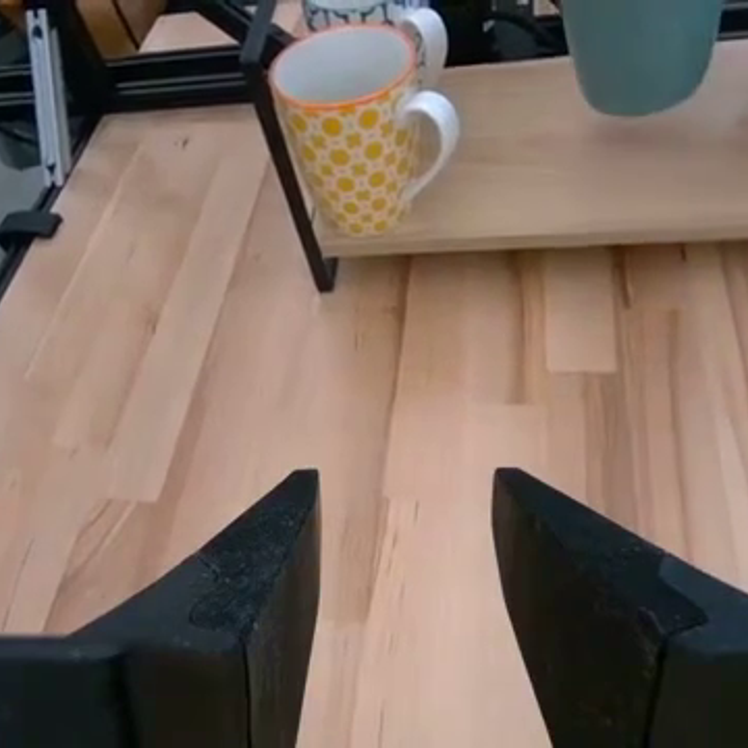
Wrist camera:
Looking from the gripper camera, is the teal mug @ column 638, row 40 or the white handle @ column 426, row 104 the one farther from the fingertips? the teal mug
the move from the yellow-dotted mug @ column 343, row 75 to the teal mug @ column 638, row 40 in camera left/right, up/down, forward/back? right: 6.4 inches; up: 0.3 inches; back: 1.1 inches
